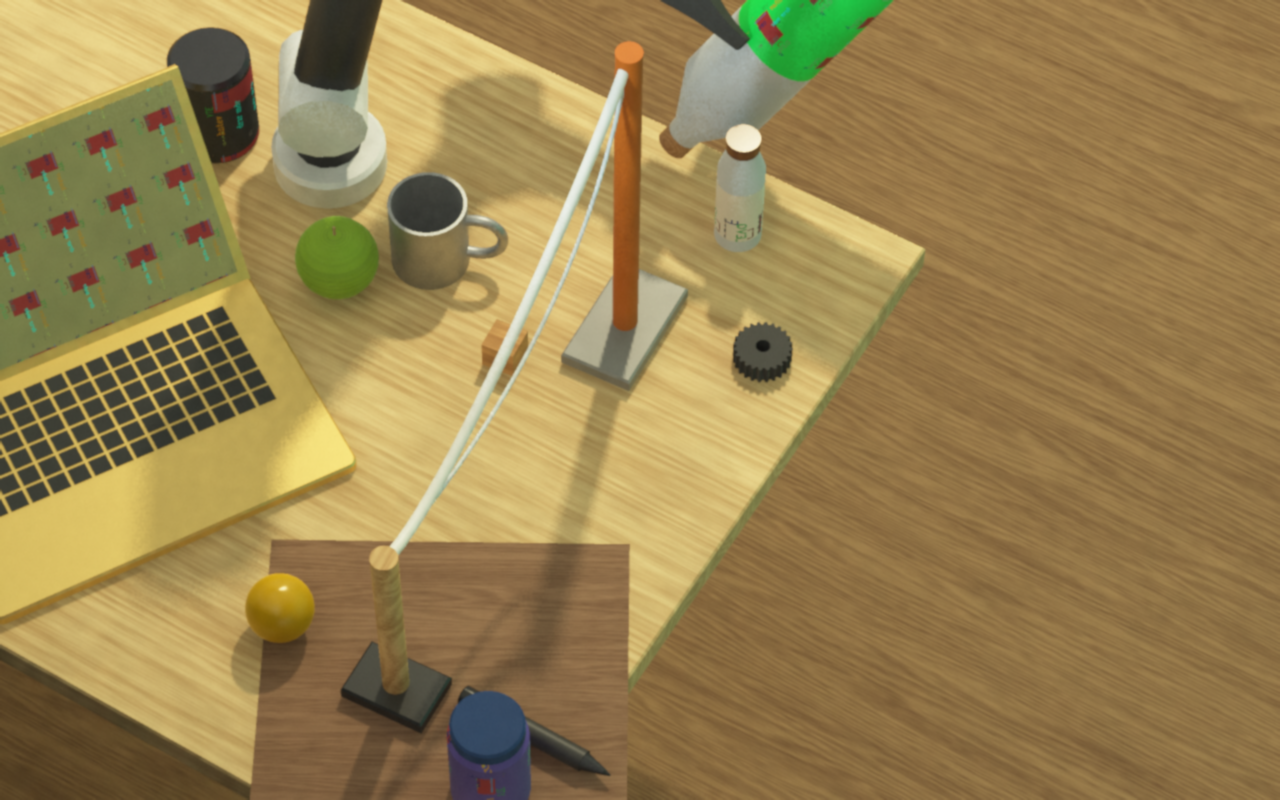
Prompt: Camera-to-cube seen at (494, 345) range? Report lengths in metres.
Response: 2.88 m

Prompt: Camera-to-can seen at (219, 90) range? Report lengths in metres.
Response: 2.94 m

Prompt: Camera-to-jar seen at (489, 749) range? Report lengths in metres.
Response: 2.57 m

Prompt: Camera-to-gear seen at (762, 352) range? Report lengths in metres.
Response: 2.89 m

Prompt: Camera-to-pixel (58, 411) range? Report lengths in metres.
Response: 2.86 m

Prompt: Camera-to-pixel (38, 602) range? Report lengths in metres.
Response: 2.75 m

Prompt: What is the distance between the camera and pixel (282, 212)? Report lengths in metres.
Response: 2.99 m

